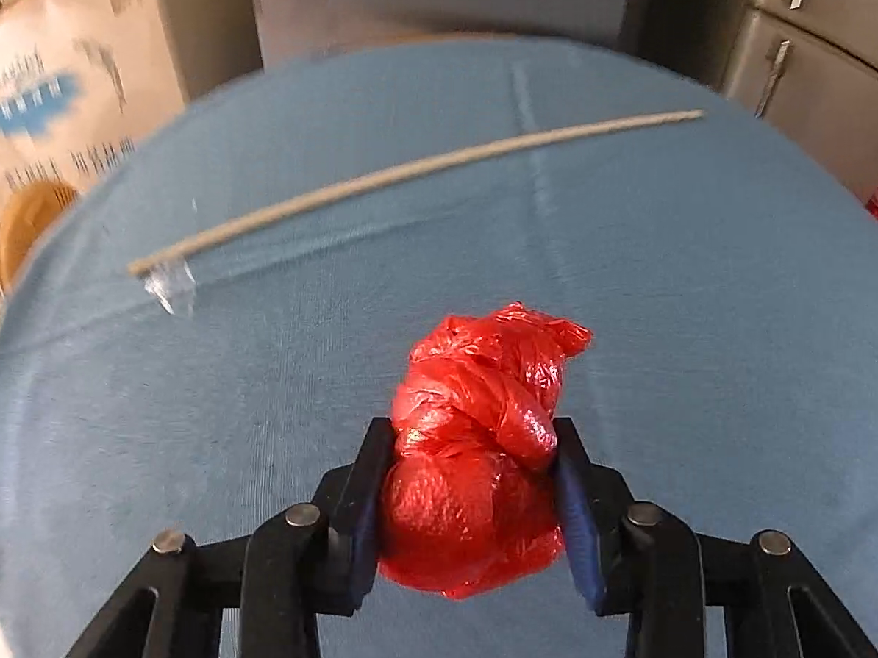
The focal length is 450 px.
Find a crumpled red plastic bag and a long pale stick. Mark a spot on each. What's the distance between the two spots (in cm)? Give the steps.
Crumpled red plastic bag: at (473, 470), depth ≈ 9.2 cm
Long pale stick: at (408, 171), depth ≈ 31.9 cm
Difference across the image ≈ 14.5 cm
Depth difference = 31.9 − 9.2 = 22.7 cm
Straight-line distance = √(difference across the image² + depth difference²) = √(14.5² + 22.7²) = 26.9 cm
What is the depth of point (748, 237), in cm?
30.5
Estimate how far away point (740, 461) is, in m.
0.197
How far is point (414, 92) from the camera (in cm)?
41.0
